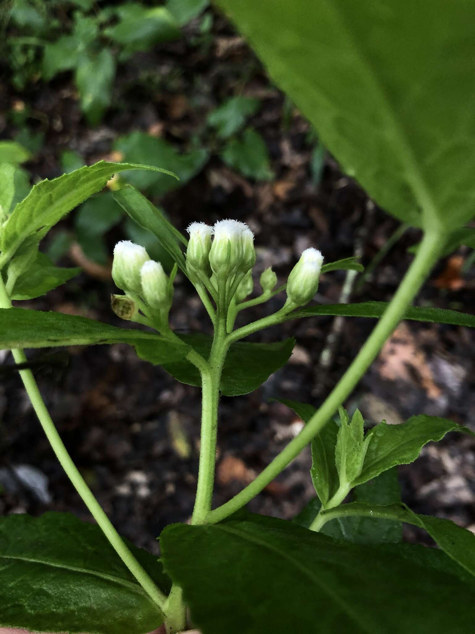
Does the small green leaflet at column 236, row 363 fit in 2 cm of space side to side? True or false?
True
The length of the white flower bud at column 305, row 277 is what? A rough figure will do. Reply in plain English.
1 cm, roughly.
